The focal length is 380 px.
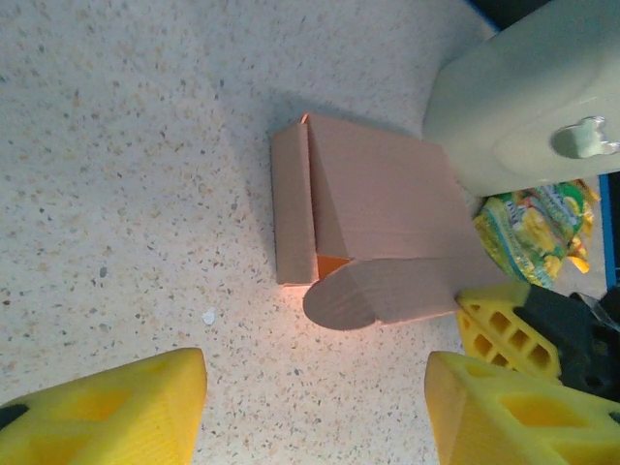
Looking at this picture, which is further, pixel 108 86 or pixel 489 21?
pixel 489 21

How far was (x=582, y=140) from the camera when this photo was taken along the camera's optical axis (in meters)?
0.296

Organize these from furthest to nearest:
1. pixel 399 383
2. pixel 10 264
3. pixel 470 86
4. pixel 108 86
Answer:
1. pixel 470 86
2. pixel 399 383
3. pixel 108 86
4. pixel 10 264

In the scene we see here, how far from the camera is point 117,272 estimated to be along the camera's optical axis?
20.0 cm

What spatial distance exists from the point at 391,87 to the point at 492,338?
248 millimetres

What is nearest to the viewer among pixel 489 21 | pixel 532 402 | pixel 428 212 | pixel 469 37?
pixel 532 402

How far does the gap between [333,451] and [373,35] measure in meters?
0.353

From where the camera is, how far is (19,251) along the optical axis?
0.581 ft

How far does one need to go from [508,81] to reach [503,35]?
6.9cm

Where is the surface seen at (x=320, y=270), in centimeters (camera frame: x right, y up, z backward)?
(0.6, -2.3, -22.3)

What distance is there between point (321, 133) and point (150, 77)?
10.9 centimetres

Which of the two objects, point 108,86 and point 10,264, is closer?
point 10,264

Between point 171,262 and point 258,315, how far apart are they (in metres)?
0.065

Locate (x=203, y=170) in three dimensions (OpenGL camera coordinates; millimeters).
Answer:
(-67, 39, -237)

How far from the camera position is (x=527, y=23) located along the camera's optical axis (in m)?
0.326

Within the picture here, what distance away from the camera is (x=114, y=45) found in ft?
0.706

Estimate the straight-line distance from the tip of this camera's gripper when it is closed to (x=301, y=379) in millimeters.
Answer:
176

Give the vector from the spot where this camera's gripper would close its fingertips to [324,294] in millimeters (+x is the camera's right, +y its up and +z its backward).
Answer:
(6, 1, -112)

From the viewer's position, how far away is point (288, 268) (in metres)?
0.245

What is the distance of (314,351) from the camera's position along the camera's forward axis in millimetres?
264

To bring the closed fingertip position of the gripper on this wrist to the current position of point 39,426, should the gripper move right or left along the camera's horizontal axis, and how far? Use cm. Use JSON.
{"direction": "left", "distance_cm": 4.4}

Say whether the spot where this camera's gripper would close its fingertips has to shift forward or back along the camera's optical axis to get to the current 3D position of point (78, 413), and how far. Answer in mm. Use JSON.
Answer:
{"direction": "back", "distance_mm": 25}

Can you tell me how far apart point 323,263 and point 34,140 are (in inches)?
6.41

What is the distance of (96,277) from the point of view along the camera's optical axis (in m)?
0.194

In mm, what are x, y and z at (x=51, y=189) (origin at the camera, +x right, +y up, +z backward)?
(-130, 21, -188)

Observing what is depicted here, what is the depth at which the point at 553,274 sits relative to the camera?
0.414 m

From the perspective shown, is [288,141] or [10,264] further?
[288,141]
